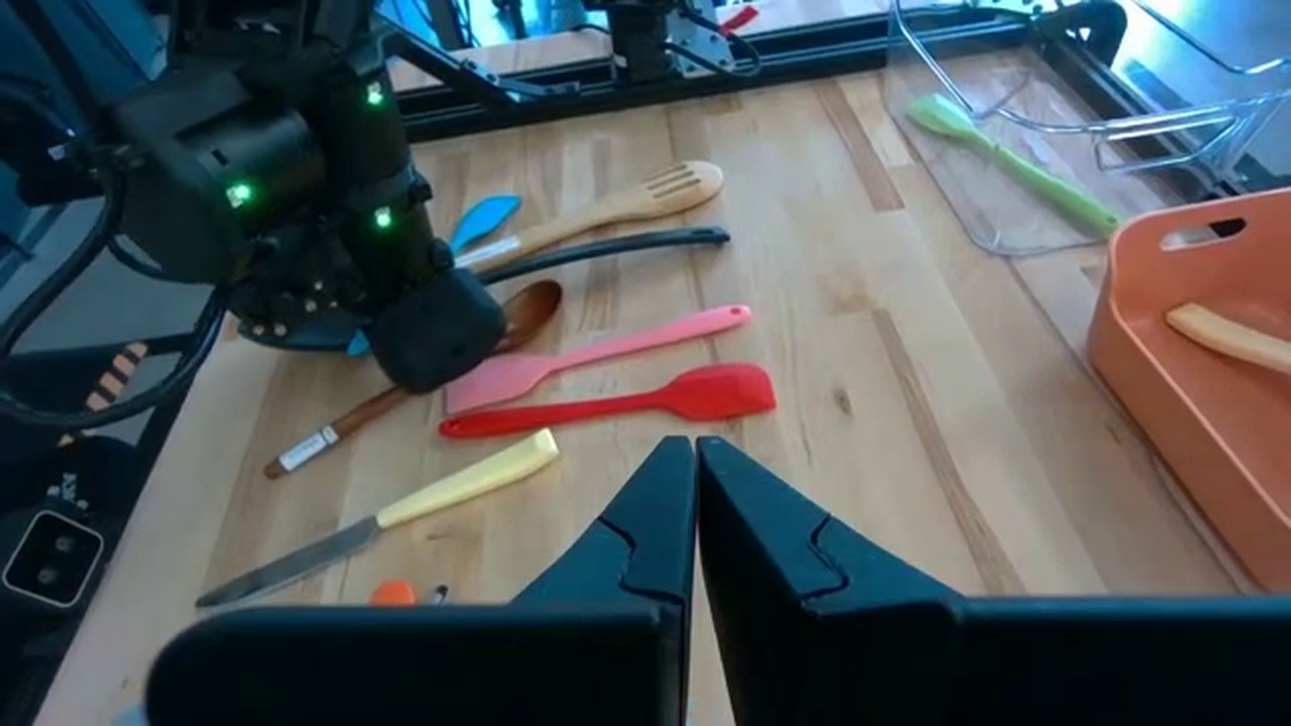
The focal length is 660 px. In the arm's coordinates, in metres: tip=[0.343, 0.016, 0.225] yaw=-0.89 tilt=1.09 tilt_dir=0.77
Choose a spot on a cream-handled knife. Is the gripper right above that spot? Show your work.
Cream-handled knife: at (531, 454)
Where the gripper would land: below the image
Offset right in the image ≈ -0.115 m
Offset up in the image ≈ 0.154 m
Image right, in the arm's axes = (cos(yaw), sin(yaw)) = (cos(-0.89), sin(-0.89)) = (0.629, -0.777)
Image up, in the arm's axes = (-sin(yaw), cos(yaw)) = (0.777, 0.629)
Move = offset right · image right + offset up · image up = -0.115 · (0.629, -0.777) + 0.154 · (0.777, 0.629) = (0.047, 0.186) m
New position = tip + move = (0.343, 0.016) + (0.047, 0.186) = (0.390, 0.202) m
Distance to move = √(0.047² + 0.186²) = 0.192 m
Lined up (within 0.02 m)? 0.192 ≥ 0.02, so no
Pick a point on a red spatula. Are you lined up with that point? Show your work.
Red spatula: at (719, 392)
Where the gripper would land: below the image
Offset right in the image ≈ -0.003 m
Offset up in the image ≈ 0.193 m
Image right, in the arm's axes = (cos(yaw), sin(yaw)) = (cos(-0.89), sin(-0.89)) = (0.629, -0.777)
Image up, in the arm's axes = (-sin(yaw), cos(yaw)) = (0.777, 0.629)
Move = offset right · image right + offset up · image up = -0.003 · (0.629, -0.777) + 0.193 · (0.777, 0.629) = (0.148, 0.124) m
New position = tip + move = (0.343, 0.016) + (0.148, 0.124) = (0.491, 0.140) m
Distance to move = √(0.148² + 0.124²) = 0.193 m
Lined up (within 0.02 m)? 0.193 ≥ 0.02, so no
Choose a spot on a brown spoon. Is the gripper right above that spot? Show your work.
Brown spoon: at (531, 309)
Where the gripper would land: below the image
Offset right in the image ≈ -0.128 m
Offset up in the image ≈ 0.275 m
Image right, in the arm's axes = (cos(yaw), sin(yaw)) = (cos(-0.89), sin(-0.89)) = (0.629, -0.777)
Image up, in the arm's axes = (-sin(yaw), cos(yaw)) = (0.777, 0.629)
Move = offset right · image right + offset up · image up = -0.128 · (0.629, -0.777) + 0.275 · (0.777, 0.629) = (0.133, 0.272) m
New position = tip + move = (0.343, 0.016) + (0.133, 0.272) = (0.476, 0.288) m
Distance to move = √(0.133² + 0.272²) = 0.303 m
Lined up (within 0.02 m)? 0.303 ≥ 0.02, so no
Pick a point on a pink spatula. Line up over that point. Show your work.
Pink spatula: at (509, 374)
Where the gripper would land: below the image
Offset right in the image ≈ -0.138 m
Offset up in the image ≈ 0.222 m
Image right, in the arm's axes = (cos(yaw), sin(yaw)) = (cos(-0.89), sin(-0.89)) = (0.629, -0.777)
Image up, in the arm's axes = (-sin(yaw), cos(yaw)) = (0.777, 0.629)
Move = offset right · image right + offset up · image up = -0.138 · (0.629, -0.777) + 0.222 · (0.777, 0.629) = (0.086, 0.247) m
New position = tip + move = (0.343, 0.016) + (0.086, 0.247) = (0.429, 0.263) m
Distance to move = √(0.086² + 0.247²) = 0.262 m
Lined up before the move (within 0.02 m)? 0.262 ≥ 0.02, so no
